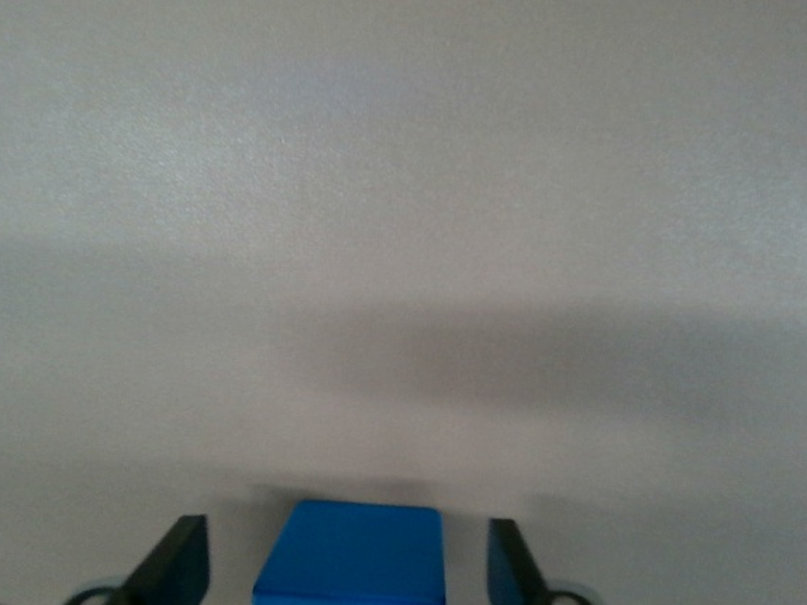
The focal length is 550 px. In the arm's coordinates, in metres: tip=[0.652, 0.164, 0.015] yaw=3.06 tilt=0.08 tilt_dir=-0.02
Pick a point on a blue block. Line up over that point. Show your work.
Blue block: pixel (347, 583)
Where the gripper would land: (353, 538)
Offset right in the image ≈ 0.001 m
Offset up in the image ≈ -0.003 m
Image right, in the arm's axes = (cos(yaw), sin(yaw)) = (cos(3.06), sin(3.06)) = (-0.997, 0.082)
Image up, in the arm's axes = (-sin(yaw), cos(yaw)) = (-0.082, -0.997)
Move = offset right × image right + offset up × image up = 0.001 × (-0.997, 0.082) + (-0.003) × (-0.082, -0.997) = (-0.001, 0.003) m
Goal = tip + move = (0.652, 0.164) + (-0.001, 0.003) = (0.651, 0.167) m
Length of the move = √((-0.001)² + 0.003²) = 0.003 m
Lined up before moving (within 0.02 m)? 0.003 < 0.02, so yes
